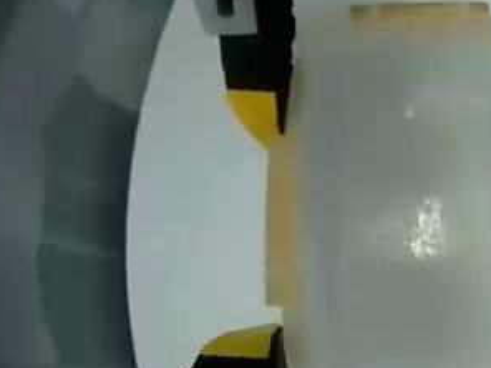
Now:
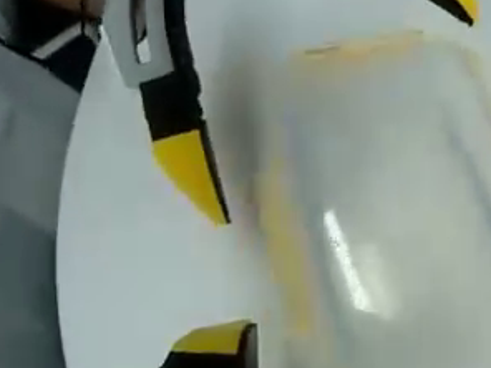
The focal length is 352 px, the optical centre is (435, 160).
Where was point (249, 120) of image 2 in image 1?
out of view
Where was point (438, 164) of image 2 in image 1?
out of view
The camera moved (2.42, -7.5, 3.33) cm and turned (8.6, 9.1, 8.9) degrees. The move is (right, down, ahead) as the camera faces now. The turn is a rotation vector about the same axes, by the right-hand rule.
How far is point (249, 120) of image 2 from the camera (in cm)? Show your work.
Match in image 1: out of view, so can't triangulate
Depth by eye ≈ 21.8 cm
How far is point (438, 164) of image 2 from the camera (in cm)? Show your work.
Match in image 1: out of view, so can't triangulate
Depth by eye ≈ 22.3 cm
